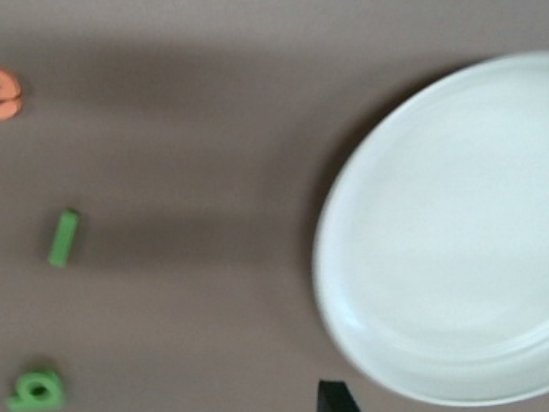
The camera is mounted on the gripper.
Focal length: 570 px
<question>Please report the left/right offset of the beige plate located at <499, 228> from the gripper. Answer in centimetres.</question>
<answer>right 18.1</answer>
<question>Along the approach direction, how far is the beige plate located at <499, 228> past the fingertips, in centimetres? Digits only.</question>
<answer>14.8</answer>
